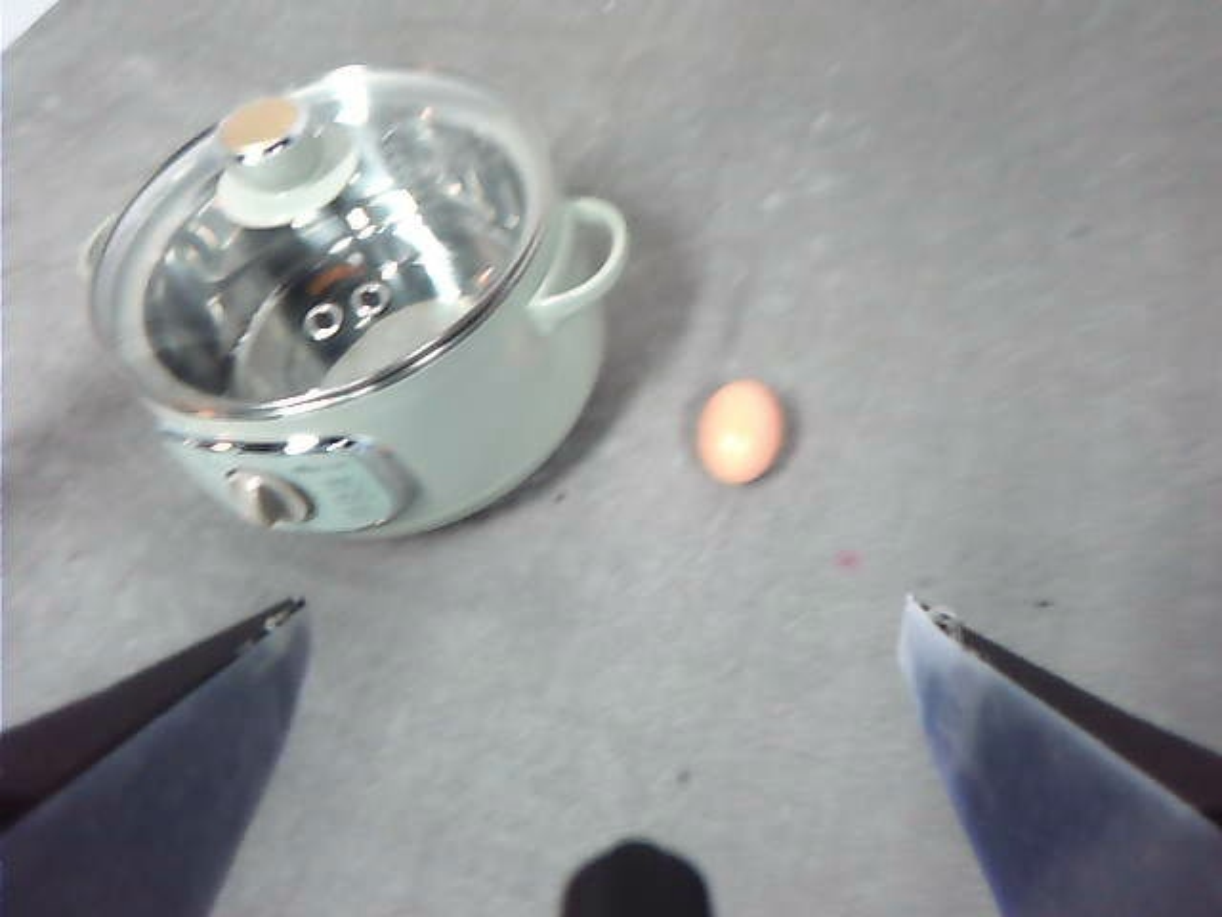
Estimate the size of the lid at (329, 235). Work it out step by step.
Actual span: about 22.3 cm
Edge pixels: (133, 372), (507, 113)
Span in the image = sqrt((507 - 133)^2 + (372 - 113)^2) = 455 px
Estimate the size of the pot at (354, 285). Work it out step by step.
Actual span: about 24.0 cm
Edge pixels: (194, 477), (531, 130)
Span in the image = sqrt((531 - 194)^2 + (477 - 130)^2) = 484 px
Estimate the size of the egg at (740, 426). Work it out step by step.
Actual span: about 5.5 cm
Edge pixels: (740, 381), (740, 482)
Span in the image = 482 - 381 = 101 px
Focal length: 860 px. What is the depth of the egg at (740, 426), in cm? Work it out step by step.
Depth = focal length * actual span / span in the image = 860 * 5.5 / 101 = 46.8 cm
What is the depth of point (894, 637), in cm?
40.4
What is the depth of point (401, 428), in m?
0.393
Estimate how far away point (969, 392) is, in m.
0.466
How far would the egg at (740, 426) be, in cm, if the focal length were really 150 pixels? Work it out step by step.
Depth = focal length * actual span / span in the image = 150 * 5.5 / 101 = 8.2 cm
